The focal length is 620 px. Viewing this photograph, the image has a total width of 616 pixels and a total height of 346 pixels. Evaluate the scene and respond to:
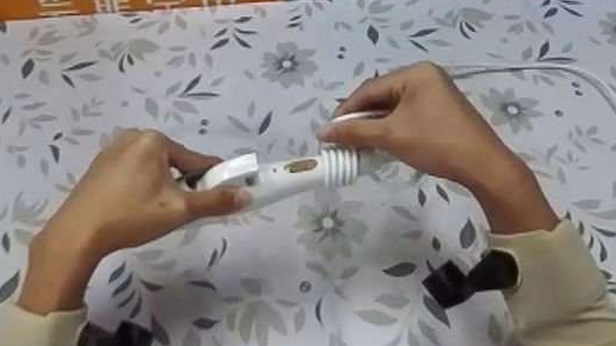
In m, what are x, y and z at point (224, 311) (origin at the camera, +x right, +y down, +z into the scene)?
(-0.073, 0.120, 0.540)

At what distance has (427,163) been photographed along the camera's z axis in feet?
1.414

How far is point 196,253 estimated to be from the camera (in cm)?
57.6

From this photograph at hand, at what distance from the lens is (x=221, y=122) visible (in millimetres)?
679

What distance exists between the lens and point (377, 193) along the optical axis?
0.629 meters

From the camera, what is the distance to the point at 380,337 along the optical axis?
1.766 feet

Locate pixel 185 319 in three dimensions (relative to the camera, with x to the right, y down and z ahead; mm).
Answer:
(-106, 125, 534)

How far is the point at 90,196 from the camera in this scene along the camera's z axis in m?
0.395

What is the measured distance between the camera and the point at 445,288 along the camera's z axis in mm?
449

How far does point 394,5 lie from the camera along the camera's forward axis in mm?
822

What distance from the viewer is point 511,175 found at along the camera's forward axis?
0.420m

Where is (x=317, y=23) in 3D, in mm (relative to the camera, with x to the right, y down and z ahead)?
(12, -192, 792)
